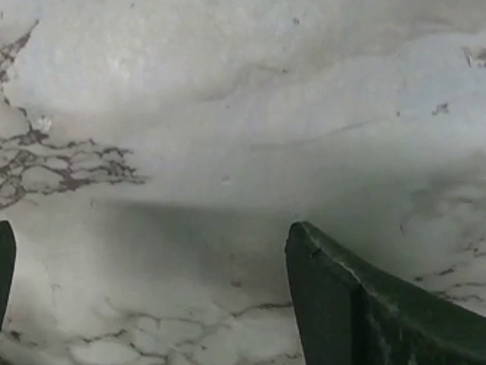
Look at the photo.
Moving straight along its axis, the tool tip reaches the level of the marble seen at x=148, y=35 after 4.9 cm.
